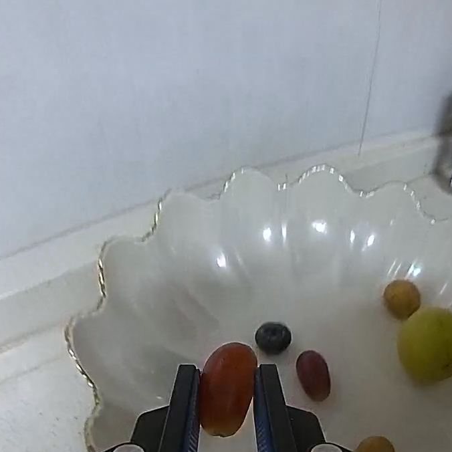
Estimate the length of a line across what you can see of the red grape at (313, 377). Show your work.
Real span ≈ 3.2 cm
Edge pixels: (307, 350), (320, 402)
Span in the image = sqrt((320 - 307)^2 + (402 - 350)^2) = 54 px
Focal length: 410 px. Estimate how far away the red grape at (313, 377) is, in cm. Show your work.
Distance from the camera = focal length * real span / span in the image = 410 * 3.2 / 54 = 24.3 cm
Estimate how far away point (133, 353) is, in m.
0.225
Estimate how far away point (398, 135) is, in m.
0.400
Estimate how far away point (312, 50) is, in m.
0.277
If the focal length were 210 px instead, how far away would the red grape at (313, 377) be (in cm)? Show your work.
Distance from the camera = focal length * real span / span in the image = 210 * 3.2 / 54 = 12.4 cm
